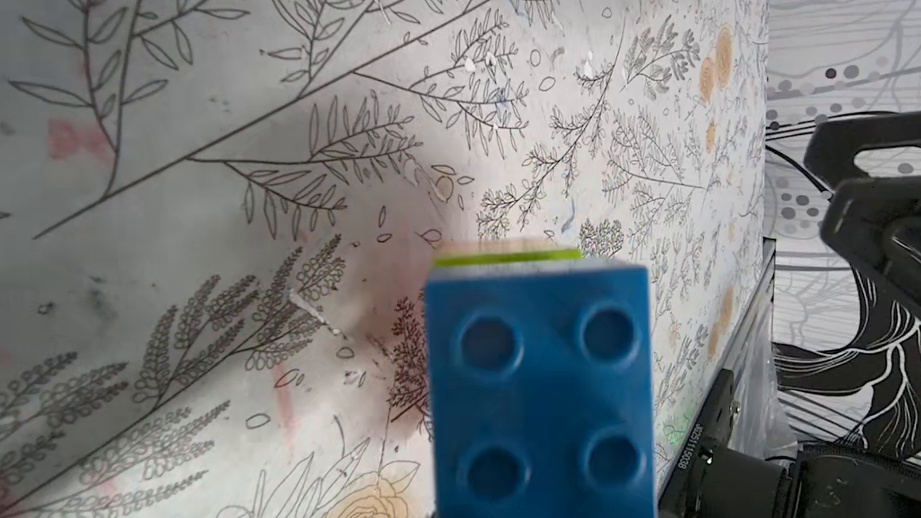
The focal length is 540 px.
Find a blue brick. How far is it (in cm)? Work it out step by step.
Location: (537, 329)
Edge pixels: (436, 489), (653, 482)
Apparent span = √((653 − 436)² + (489 − 482)²) = 217 px
True span ≈ 3.1 cm
Depth = focal length × true span / apparent span = 540 × 3.1 / 217 = 7.7 cm
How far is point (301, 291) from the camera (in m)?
0.13
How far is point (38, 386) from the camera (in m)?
0.09
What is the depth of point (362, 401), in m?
0.15
